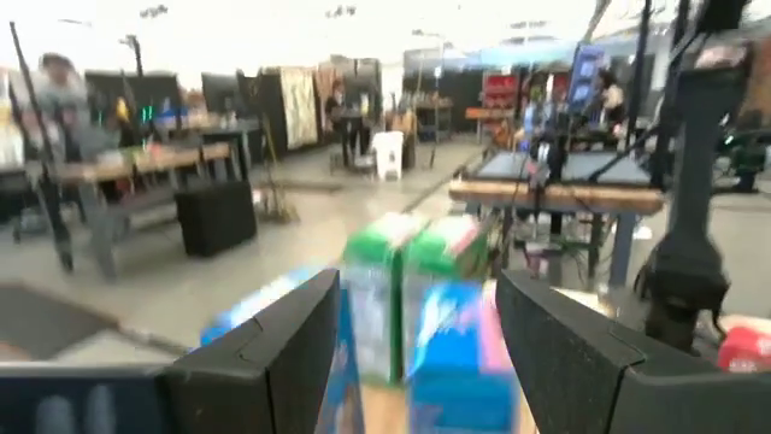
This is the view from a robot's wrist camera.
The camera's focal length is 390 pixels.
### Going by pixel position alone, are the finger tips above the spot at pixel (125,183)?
no

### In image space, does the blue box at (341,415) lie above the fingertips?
no

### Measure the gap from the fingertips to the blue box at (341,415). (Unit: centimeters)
approximately 15.2 centimetres

